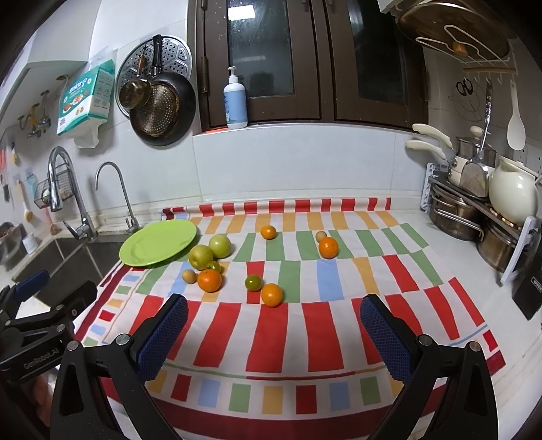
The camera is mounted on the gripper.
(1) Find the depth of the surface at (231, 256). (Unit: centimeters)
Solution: 42.8 cm
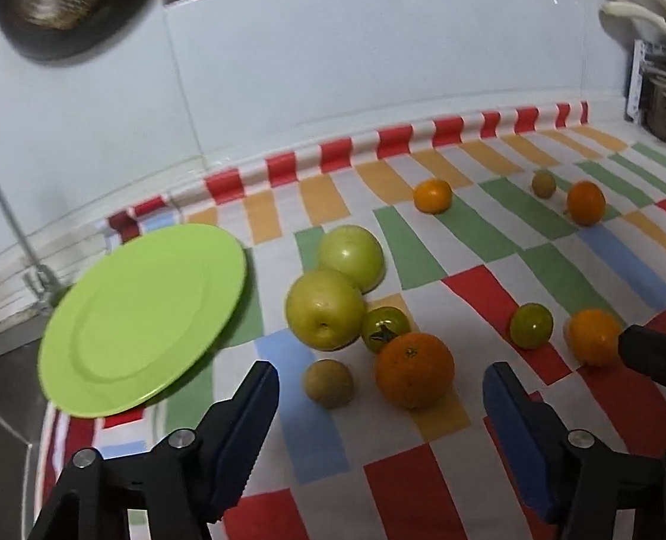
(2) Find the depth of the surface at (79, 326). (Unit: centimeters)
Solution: 28.2 cm
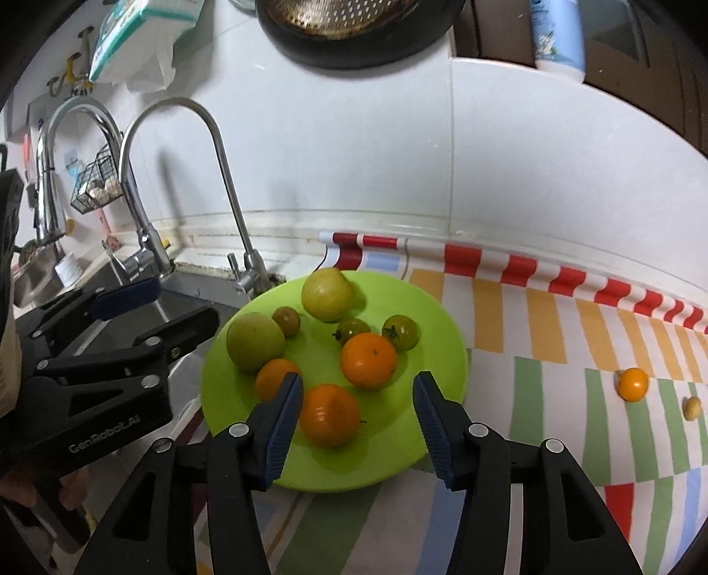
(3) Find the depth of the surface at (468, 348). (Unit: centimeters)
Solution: 22.3 cm
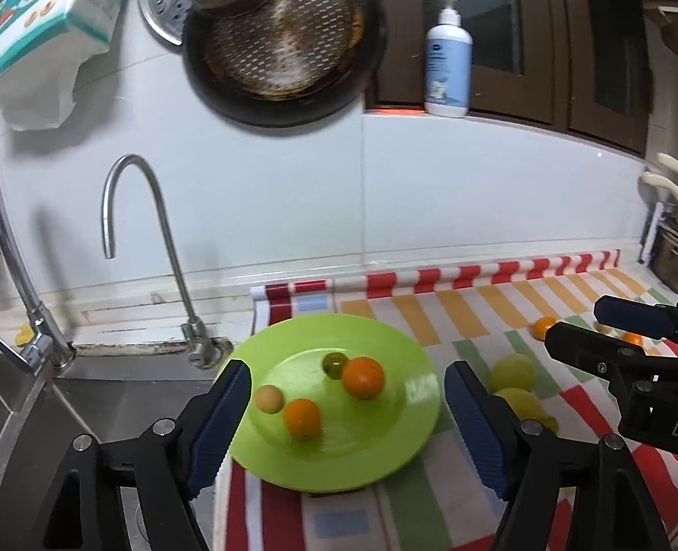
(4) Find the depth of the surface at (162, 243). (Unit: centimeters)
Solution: 37.9 cm
